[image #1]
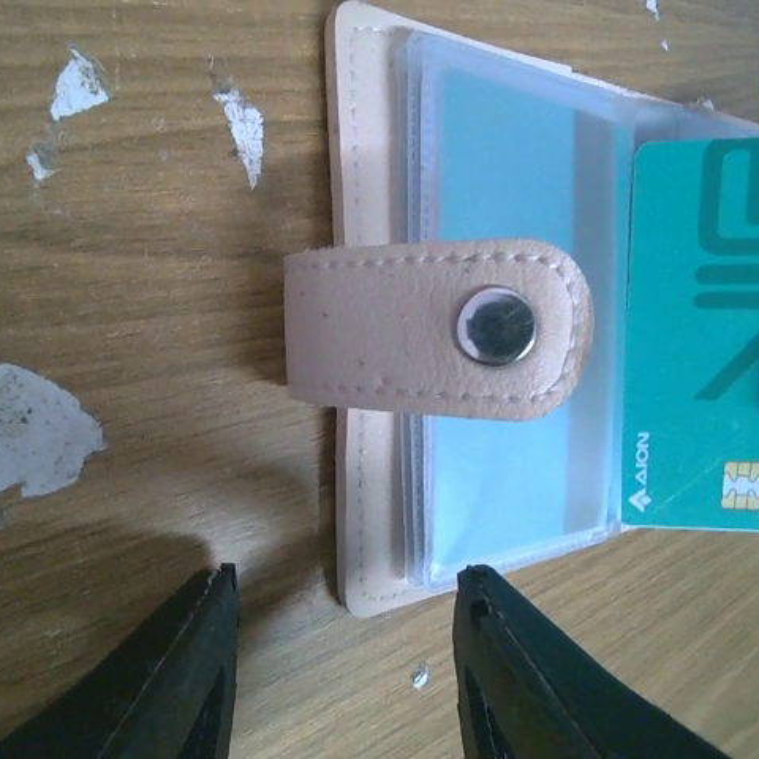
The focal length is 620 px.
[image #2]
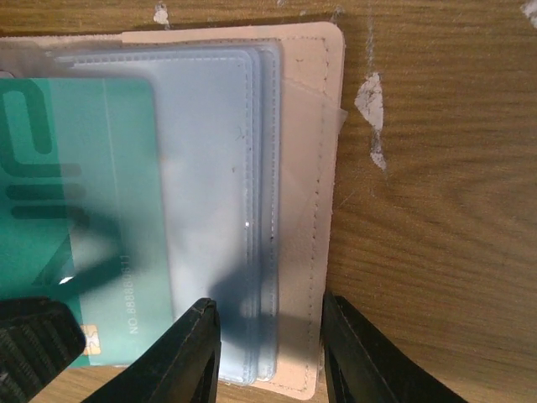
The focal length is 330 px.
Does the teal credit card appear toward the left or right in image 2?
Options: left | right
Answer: left
